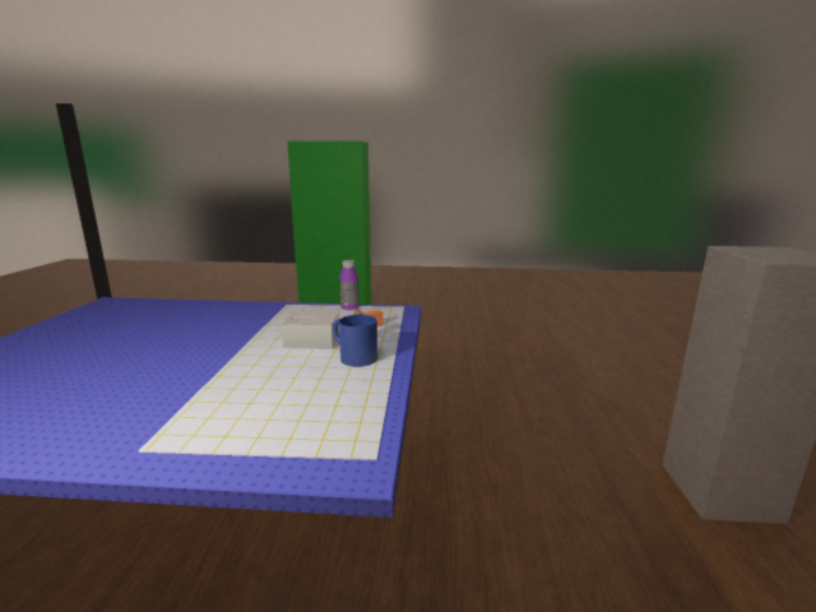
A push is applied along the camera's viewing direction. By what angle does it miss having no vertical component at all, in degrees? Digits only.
18
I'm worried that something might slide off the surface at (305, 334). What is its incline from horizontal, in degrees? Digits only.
90
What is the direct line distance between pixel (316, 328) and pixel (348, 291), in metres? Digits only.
0.253
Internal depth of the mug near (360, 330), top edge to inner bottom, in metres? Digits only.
0.071
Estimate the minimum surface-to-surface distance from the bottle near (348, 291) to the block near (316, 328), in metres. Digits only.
0.165
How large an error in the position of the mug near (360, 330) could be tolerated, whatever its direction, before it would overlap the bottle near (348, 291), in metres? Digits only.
0.250
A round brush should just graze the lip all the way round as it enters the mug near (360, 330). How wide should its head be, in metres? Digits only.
0.069
